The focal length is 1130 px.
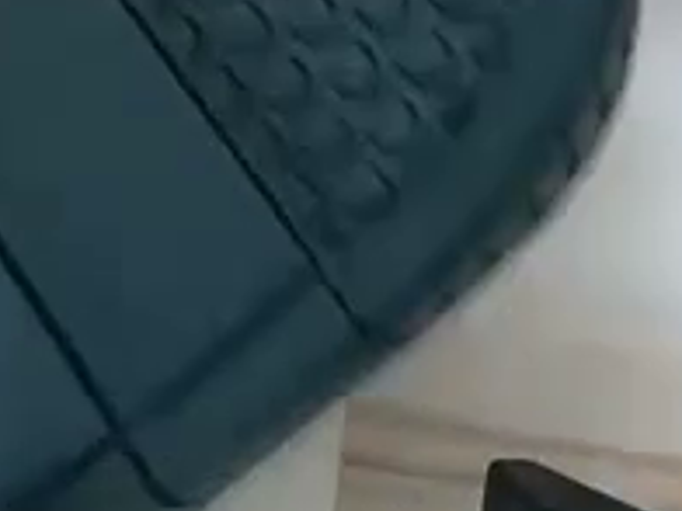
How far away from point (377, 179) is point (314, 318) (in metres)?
0.013

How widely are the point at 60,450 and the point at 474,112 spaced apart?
48mm

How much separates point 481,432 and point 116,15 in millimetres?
92

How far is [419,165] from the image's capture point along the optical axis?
0.097m

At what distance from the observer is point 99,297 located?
103 millimetres

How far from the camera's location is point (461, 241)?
0.097 metres

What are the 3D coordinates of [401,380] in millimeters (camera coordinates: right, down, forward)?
(8, 19, 172)

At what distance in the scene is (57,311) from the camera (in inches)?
4.08

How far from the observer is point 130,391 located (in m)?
0.102

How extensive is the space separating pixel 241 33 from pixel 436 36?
0.67 inches

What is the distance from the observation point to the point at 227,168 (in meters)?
0.101

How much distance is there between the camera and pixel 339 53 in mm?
99

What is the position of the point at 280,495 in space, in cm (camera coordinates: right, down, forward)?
(-1.0, 3.7, 17.4)

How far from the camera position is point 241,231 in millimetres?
100

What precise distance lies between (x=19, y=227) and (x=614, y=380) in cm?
9.4

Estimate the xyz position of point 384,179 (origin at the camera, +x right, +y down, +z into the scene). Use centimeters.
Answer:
(0.3, -0.6, 9.8)

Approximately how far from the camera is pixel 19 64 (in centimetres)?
10.5
